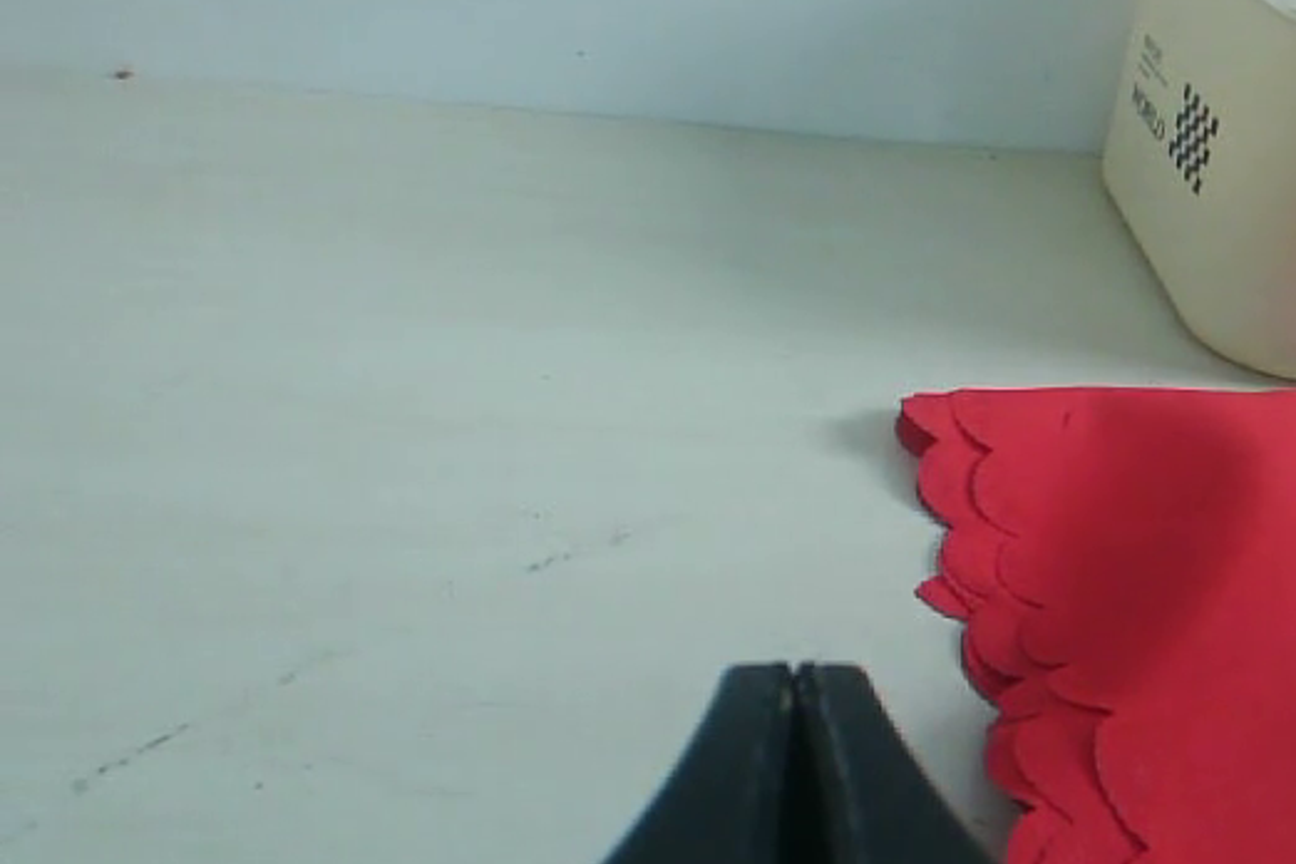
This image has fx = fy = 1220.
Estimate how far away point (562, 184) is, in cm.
58.8
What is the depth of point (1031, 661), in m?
0.357
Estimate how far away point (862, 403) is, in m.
0.466
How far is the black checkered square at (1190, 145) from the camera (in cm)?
51.0
